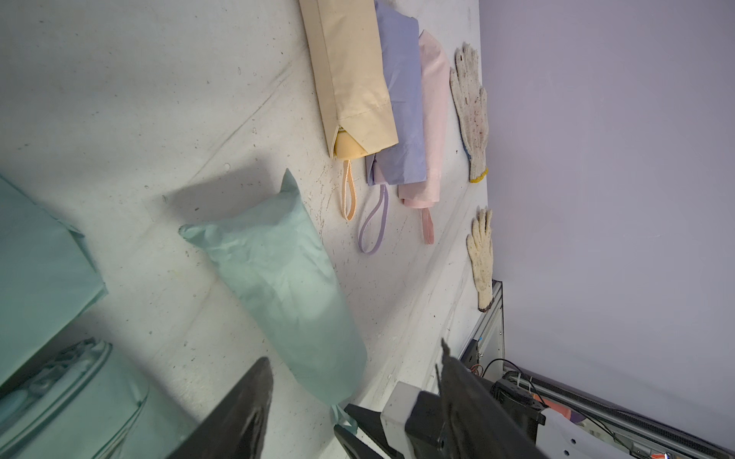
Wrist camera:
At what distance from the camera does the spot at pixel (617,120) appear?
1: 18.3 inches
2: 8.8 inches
1
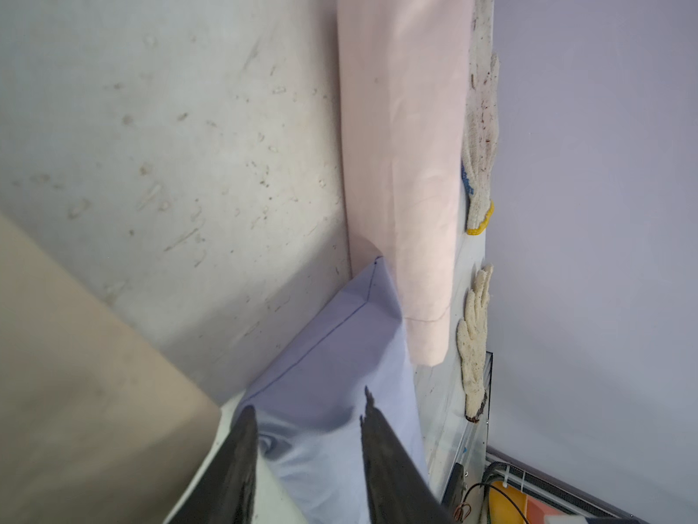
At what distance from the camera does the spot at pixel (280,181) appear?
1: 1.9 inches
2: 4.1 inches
2
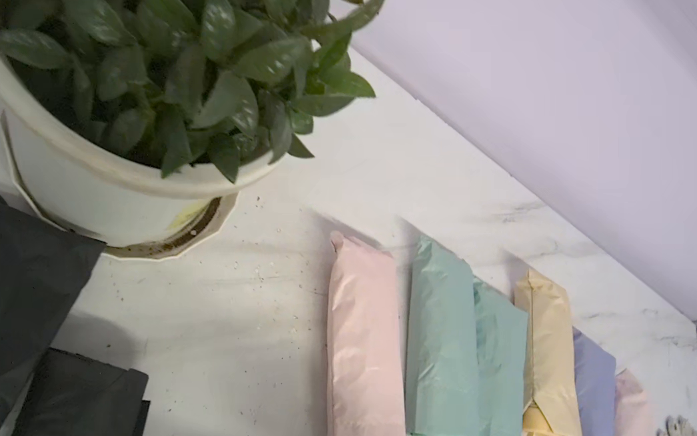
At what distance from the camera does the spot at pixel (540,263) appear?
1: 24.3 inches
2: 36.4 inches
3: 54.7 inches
1
